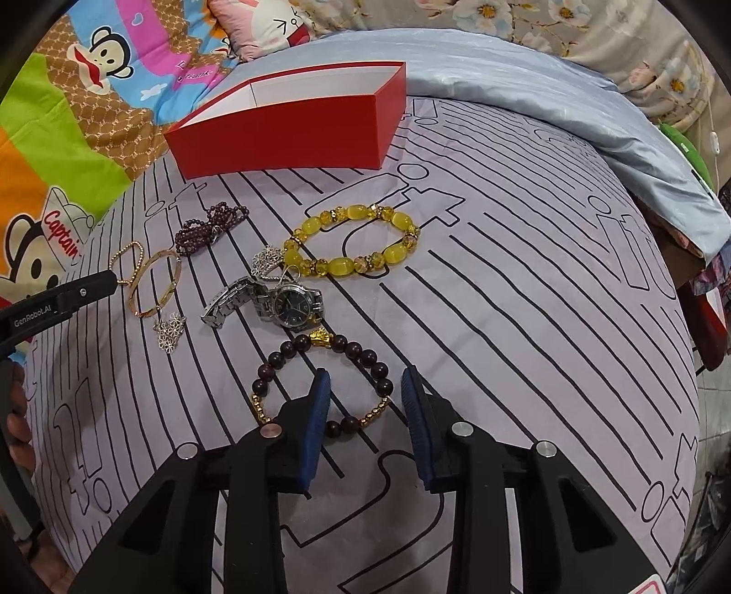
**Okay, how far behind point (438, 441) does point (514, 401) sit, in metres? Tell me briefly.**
Roughly 0.042 m farther from the camera.

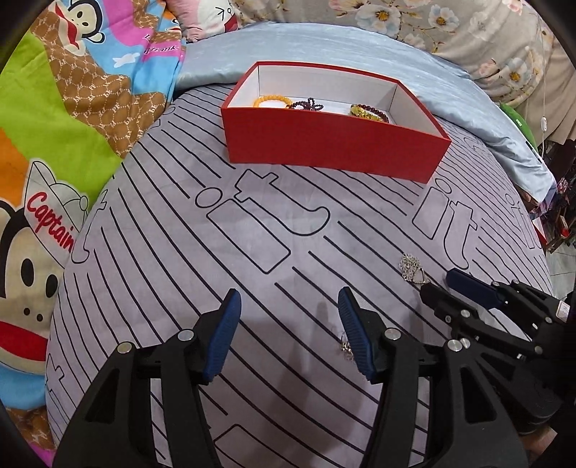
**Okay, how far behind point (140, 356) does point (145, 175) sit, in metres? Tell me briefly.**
Roughly 0.144 m farther from the camera.

